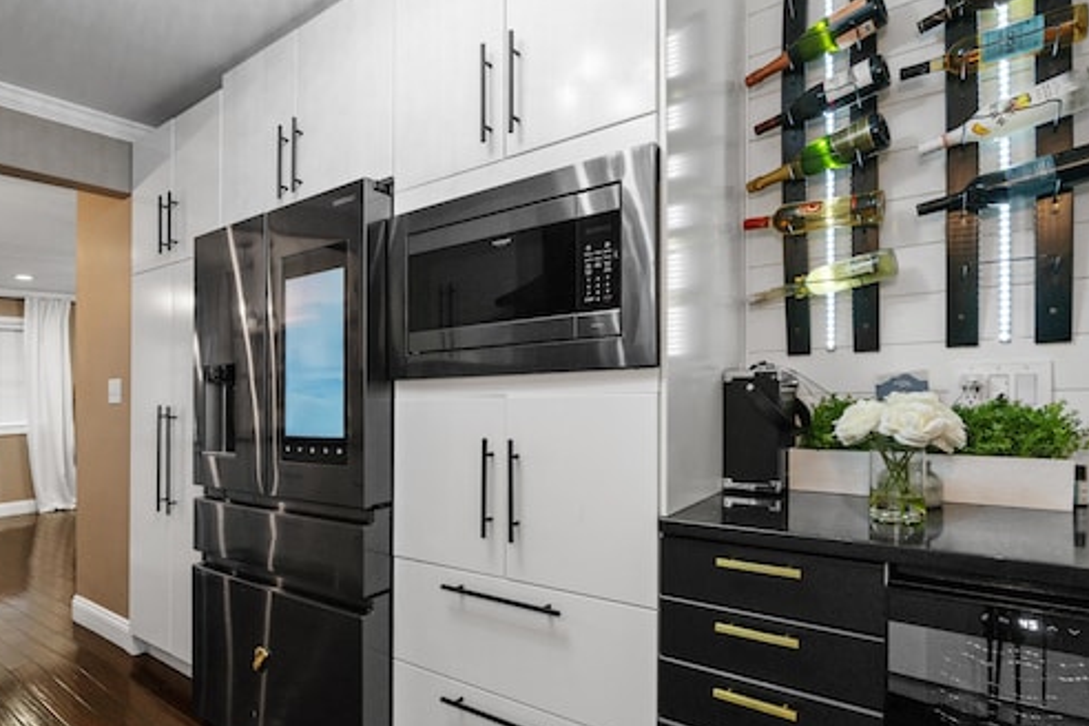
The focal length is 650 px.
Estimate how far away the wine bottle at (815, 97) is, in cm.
179.2
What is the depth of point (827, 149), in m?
1.778
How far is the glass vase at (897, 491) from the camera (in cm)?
139.9
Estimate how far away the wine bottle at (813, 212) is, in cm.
180.2
